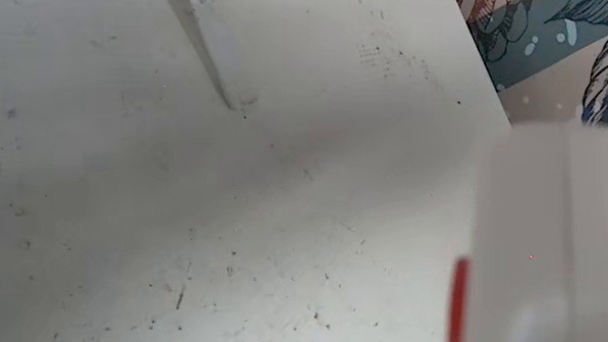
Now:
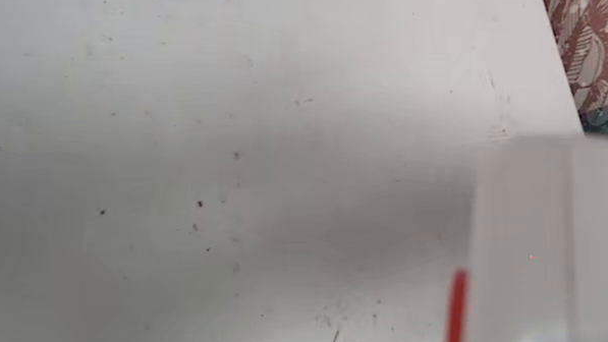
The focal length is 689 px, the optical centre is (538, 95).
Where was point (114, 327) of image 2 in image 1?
out of view
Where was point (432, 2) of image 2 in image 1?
out of view
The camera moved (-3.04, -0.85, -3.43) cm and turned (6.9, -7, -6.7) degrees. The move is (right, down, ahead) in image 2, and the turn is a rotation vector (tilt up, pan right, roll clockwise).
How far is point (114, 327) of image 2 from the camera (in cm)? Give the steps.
Match in image 1: out of view, so can't triangulate
Depth ≈ 24.2 cm
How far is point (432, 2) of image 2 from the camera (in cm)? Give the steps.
Match in image 1: out of view, so can't triangulate
Depth ≈ 55.7 cm
